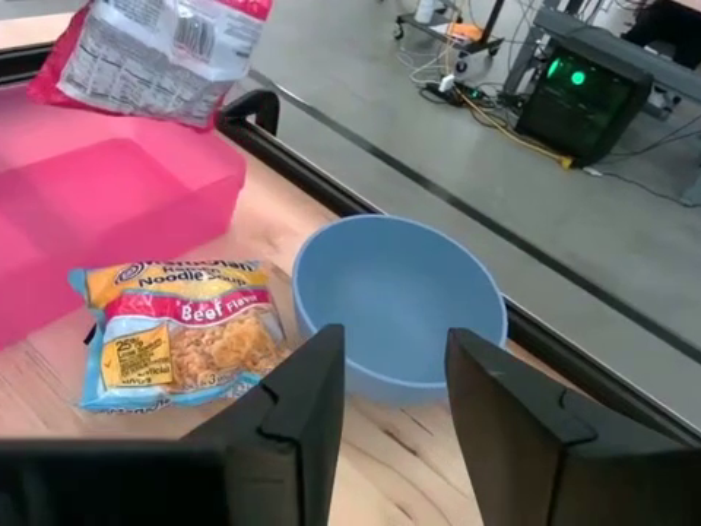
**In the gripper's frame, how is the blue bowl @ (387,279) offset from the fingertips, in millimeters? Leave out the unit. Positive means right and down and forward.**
[16, 93, 266]

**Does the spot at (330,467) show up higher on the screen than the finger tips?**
no

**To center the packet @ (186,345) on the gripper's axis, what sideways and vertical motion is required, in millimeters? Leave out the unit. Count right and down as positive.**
[-111, 89]

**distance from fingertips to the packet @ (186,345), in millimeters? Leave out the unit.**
209

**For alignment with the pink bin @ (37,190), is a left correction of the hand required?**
yes

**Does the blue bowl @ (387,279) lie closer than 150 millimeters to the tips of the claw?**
no

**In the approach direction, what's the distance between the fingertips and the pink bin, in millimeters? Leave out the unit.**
305

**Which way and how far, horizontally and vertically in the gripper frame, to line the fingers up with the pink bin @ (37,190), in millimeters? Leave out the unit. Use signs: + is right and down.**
[-282, 27]

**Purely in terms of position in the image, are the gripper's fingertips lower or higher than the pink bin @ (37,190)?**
lower

